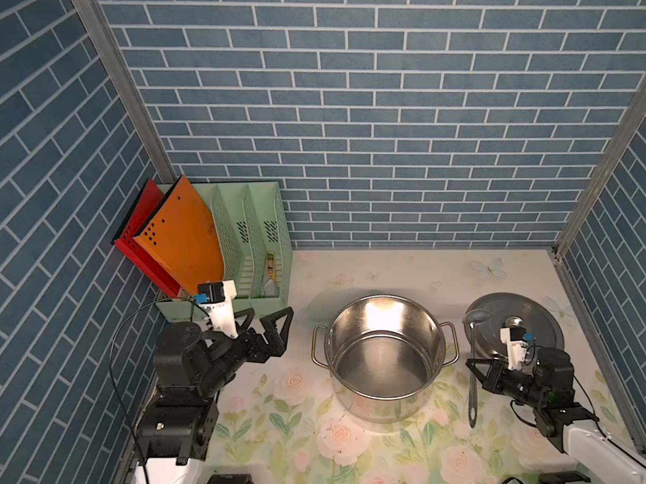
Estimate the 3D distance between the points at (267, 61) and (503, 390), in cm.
87.0
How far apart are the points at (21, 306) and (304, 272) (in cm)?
67.5
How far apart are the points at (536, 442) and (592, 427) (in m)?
0.282
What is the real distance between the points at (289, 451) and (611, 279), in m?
0.943
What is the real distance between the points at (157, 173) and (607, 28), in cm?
111.4
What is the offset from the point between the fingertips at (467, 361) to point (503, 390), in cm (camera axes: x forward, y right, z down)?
-9.1, 5.0, 4.0
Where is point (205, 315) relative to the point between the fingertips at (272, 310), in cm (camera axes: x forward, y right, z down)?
-11.8, -7.0, -0.1
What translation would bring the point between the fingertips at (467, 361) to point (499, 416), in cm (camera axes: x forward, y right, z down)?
2.9, 8.2, 13.5
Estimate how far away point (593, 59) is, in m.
0.833
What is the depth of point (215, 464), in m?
0.816
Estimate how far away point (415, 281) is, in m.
1.147
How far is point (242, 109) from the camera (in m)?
0.913
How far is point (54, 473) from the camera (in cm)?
67.2
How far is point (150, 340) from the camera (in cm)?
96.7
